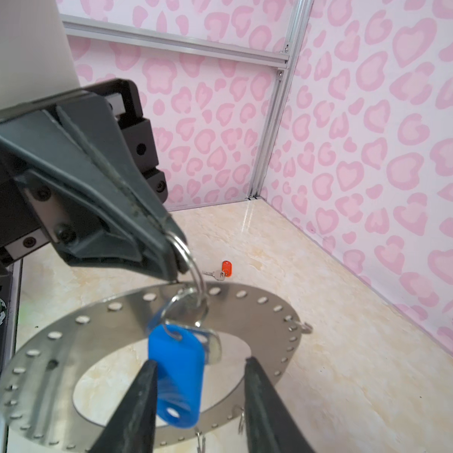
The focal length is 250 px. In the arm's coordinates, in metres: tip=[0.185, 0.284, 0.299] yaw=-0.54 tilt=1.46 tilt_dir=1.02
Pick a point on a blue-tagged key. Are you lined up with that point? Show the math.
Blue-tagged key: pixel (177, 376)
Where the gripper would land if it went straight down: (197, 372)
Error right in the image ≈ -0.007 m
Error up in the image ≈ -0.003 m
Image right, in the arm's axes = (cos(yaw), sin(yaw)) = (cos(-0.54), sin(-0.54)) = (0.858, -0.514)
Image up, in the arm's axes = (-sin(yaw), cos(yaw)) = (0.514, 0.858)
Move = error right * image right + error up * image up = -0.007 * (0.858, -0.514) + (-0.003) * (0.514, 0.858) = (-0.008, 0.001) m
Target = tip + move = (0.185, 0.284) + (-0.008, 0.001) = (0.177, 0.285) m
Distance to move = sqrt((-0.008)^2 + 0.001^2) = 0.008 m
Lined up (within 0.02 m)? 0.008 < 0.02, so yes
